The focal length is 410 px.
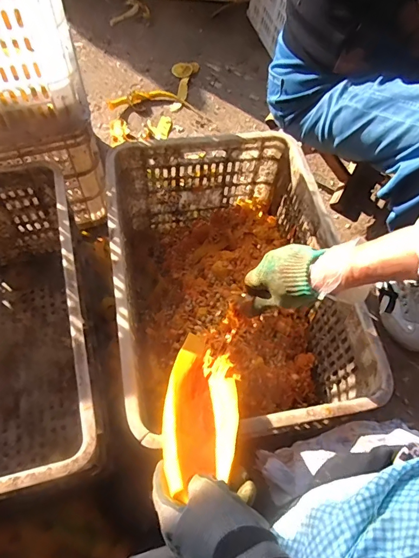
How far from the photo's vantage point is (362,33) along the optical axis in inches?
26.06

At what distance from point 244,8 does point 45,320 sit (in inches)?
46.36

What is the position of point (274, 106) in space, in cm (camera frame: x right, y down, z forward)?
(13.2, -35.2, 83.3)

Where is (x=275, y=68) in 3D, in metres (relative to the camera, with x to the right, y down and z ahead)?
(0.130, -0.413, 0.799)

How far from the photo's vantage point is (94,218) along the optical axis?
937 mm

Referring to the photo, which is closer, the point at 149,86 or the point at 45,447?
the point at 45,447

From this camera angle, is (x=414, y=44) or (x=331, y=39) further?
(x=331, y=39)

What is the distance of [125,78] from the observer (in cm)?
121.2

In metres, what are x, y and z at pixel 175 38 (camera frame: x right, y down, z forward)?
(-0.105, -0.751, 1.270)

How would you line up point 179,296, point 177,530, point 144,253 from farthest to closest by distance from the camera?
point 144,253 → point 179,296 → point 177,530

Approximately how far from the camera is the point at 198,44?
4.142ft

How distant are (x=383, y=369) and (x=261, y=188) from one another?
1.543 feet

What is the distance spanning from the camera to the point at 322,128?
0.771 metres

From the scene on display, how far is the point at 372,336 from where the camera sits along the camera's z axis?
1.901 feet

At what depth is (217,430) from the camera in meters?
0.472

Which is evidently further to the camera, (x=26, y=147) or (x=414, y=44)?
(x=26, y=147)

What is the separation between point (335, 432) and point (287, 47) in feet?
2.194

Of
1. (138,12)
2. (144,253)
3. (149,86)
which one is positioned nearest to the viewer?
(144,253)

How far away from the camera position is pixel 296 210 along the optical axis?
776 millimetres

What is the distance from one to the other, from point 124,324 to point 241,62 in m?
1.034

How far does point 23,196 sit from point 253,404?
22.12 inches

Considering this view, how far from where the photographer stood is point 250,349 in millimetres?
692

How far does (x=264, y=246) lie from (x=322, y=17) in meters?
0.415
